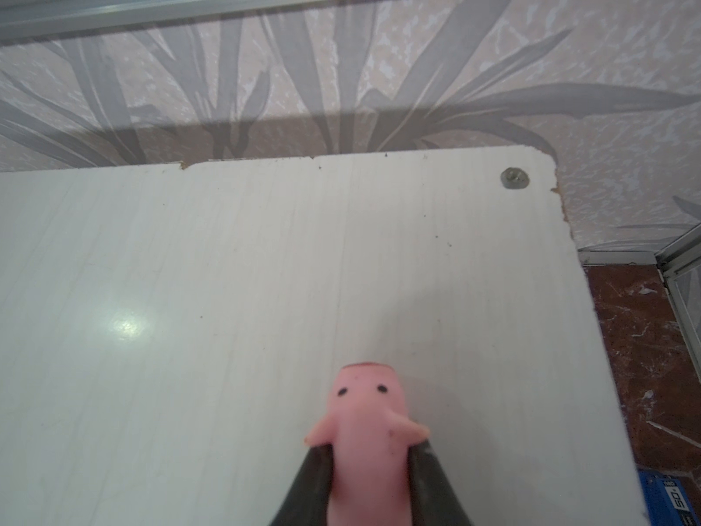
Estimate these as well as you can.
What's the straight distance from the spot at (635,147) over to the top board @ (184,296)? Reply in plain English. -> 44.7 centimetres
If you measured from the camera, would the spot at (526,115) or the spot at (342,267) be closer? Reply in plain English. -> The spot at (342,267) is the nearer one.
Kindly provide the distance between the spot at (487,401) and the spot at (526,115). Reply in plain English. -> About 30.3 centimetres apart.
